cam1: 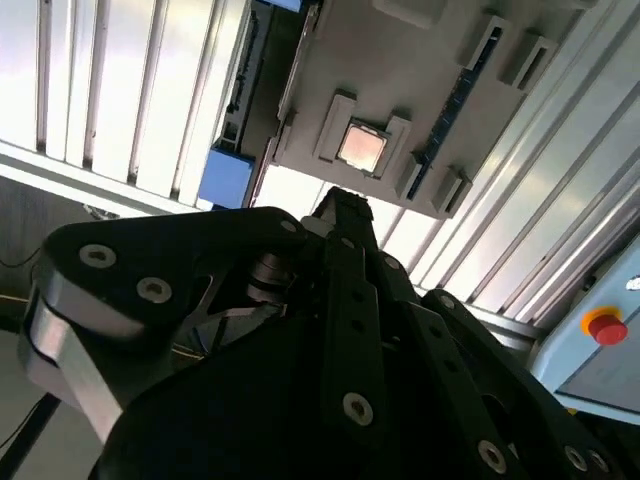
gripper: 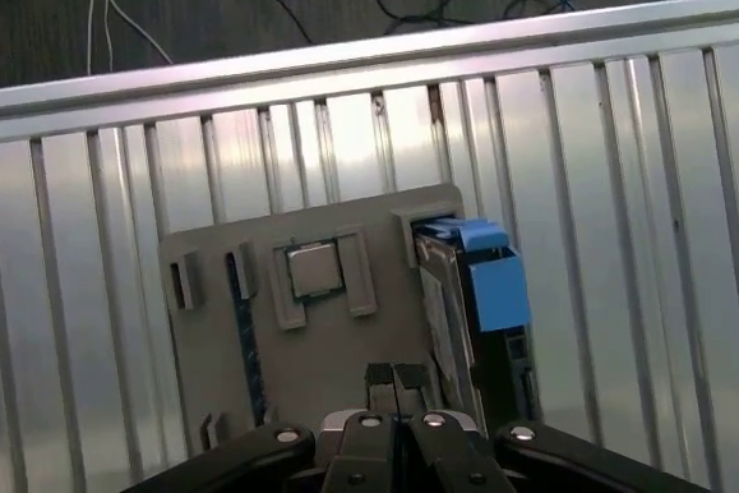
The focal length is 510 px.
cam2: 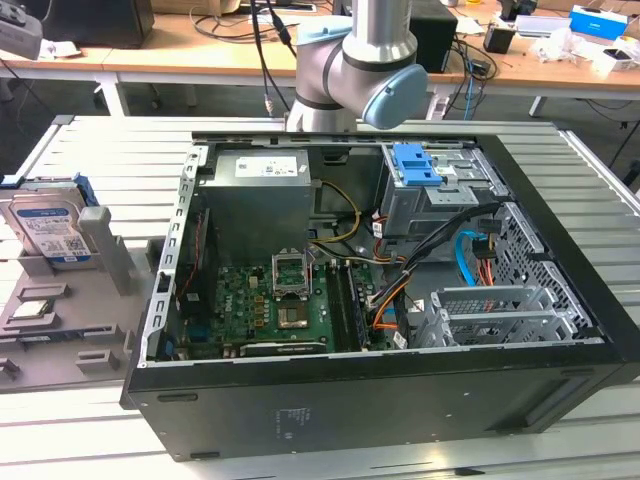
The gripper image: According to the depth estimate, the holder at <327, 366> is 341 mm from the camera.
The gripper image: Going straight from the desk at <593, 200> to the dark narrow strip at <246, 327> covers 254 mm.
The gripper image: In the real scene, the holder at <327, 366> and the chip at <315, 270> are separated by 67 mm, point to point.
